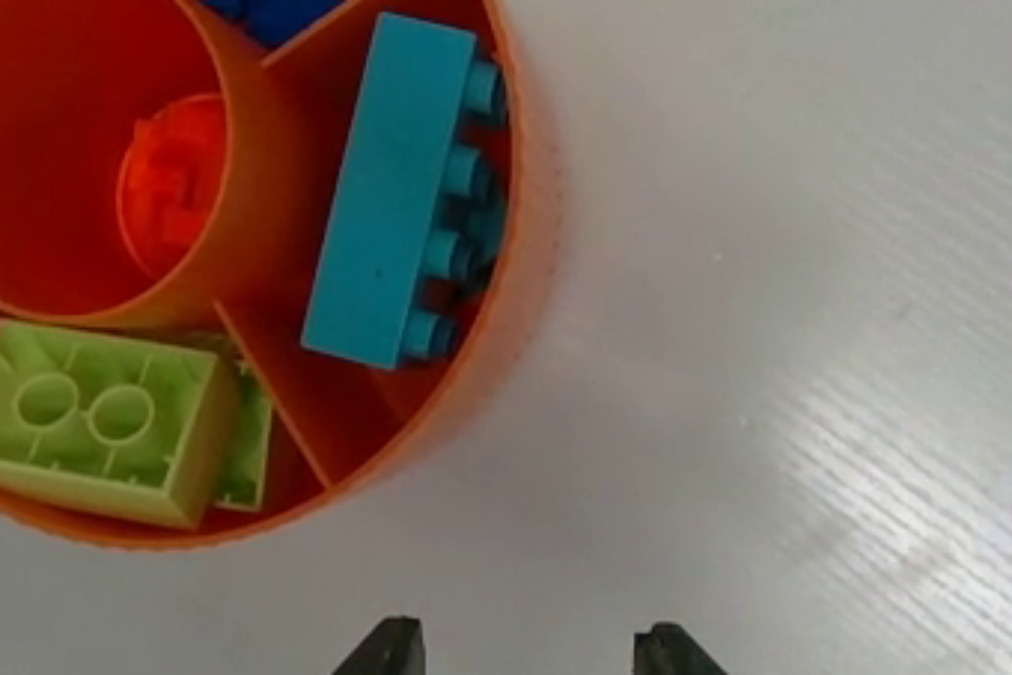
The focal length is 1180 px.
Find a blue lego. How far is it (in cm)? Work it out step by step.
Pixel: (412, 188)
Endpoints: (379, 367), (458, 31)
Span in pixels = √((458 − 379)² + (367 − 31)²) = 345 px
True span ≈ 6.3 cm
Distance from the camera = focal length × true span ÷ span in pixels = 1180 × 6.3 ÷ 345 = 21.5 cm
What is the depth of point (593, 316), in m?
0.30
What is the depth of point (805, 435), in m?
0.30
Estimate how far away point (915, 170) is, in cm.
28.8
